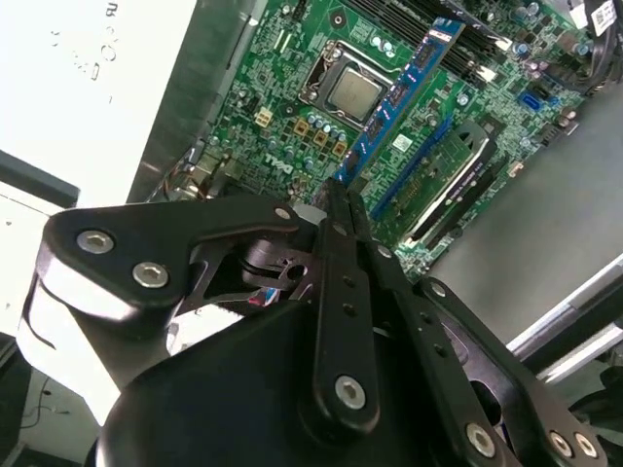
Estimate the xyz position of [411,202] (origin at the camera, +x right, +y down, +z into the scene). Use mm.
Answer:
(78, -21, 297)

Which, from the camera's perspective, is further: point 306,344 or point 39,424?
point 39,424

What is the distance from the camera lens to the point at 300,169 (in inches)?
13.42

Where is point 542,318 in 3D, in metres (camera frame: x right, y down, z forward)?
(0.134, 0.051, 0.221)

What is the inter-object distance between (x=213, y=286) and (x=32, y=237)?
151 mm

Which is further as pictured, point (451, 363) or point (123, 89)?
point (123, 89)

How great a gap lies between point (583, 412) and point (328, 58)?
143.9 cm

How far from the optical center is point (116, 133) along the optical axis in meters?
0.182

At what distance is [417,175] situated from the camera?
0.309 metres

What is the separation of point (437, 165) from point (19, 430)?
2558 mm

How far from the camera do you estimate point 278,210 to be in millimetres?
118

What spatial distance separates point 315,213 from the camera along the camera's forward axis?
13.9 cm

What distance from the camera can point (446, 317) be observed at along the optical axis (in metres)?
0.114

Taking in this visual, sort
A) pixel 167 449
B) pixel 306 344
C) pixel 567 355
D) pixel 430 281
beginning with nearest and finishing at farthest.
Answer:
pixel 167 449
pixel 306 344
pixel 430 281
pixel 567 355

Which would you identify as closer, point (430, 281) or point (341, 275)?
point (341, 275)

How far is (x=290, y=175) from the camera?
1.130 feet

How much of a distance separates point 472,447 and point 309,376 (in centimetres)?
3.0

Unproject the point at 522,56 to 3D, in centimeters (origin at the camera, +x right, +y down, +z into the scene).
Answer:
(15.7, -12.8, 28.2)

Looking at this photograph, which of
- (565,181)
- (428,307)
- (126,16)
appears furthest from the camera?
(565,181)

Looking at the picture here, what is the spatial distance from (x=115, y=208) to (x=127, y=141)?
0.115 meters

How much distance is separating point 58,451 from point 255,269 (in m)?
2.653

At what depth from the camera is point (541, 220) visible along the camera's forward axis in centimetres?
28.3

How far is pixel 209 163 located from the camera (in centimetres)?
33.0
